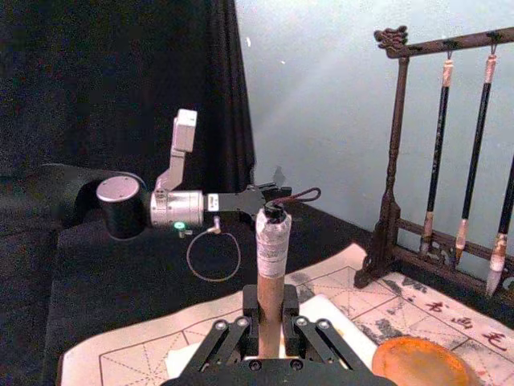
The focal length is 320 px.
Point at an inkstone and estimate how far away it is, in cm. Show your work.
Position in the image: (417, 363)
Opposite edges: (372, 360), (463, 360)
Span in the image = 463 − 372 = 91 px
Actual span ≈ 9.3 cm
Distance from the camera = focal length × actual span / span in the image = 320 × 9.3 / 91 = 32.7 cm
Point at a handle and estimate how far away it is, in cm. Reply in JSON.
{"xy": [272, 266], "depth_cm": 12.9}
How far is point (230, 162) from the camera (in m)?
1.086
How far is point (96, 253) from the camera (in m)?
0.659
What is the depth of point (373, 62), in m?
0.603
